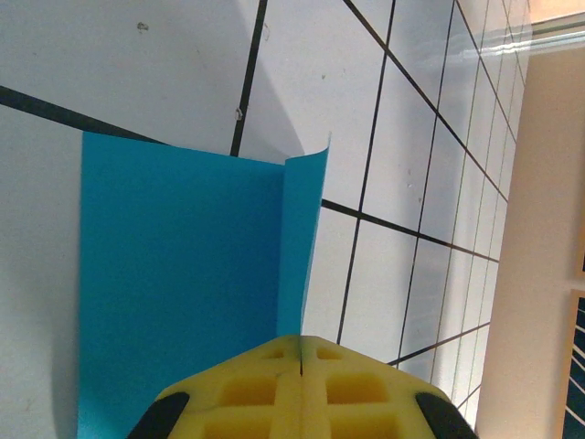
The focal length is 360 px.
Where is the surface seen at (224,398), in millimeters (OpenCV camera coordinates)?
(-13, 34, 68)

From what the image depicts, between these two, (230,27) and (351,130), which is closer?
(230,27)

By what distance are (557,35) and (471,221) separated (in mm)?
471

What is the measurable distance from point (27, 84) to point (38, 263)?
4.2 cm

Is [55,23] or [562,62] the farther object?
[562,62]

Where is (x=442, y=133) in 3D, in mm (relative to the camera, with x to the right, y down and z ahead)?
(130, -75, 308)

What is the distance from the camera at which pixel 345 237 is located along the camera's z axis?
0.655 ft

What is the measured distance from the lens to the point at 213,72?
121 mm

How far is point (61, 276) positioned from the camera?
0.301 ft

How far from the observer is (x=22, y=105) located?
8.2cm

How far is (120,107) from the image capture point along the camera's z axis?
0.098 meters

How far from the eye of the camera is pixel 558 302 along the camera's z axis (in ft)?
1.934

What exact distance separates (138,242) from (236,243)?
3.9 centimetres

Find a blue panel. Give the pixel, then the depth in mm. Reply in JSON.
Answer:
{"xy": [175, 275], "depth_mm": 118}

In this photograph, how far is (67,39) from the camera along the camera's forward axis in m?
0.087

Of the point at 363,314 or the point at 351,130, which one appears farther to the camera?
the point at 363,314

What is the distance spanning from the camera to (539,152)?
0.633m

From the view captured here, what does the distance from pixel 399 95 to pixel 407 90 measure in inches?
0.50
